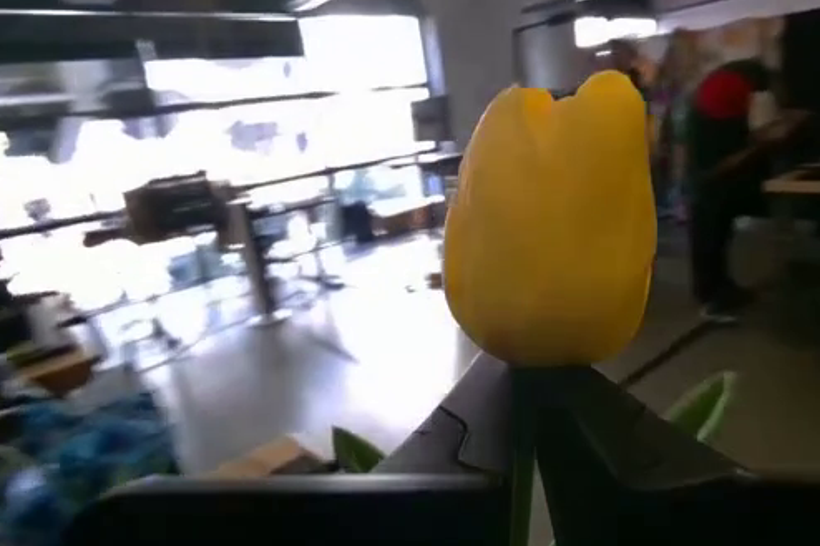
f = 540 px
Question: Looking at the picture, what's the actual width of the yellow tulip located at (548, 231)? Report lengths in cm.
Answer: The width across the yellow tulip located at (548, 231) works out to 3.4 centimetres.

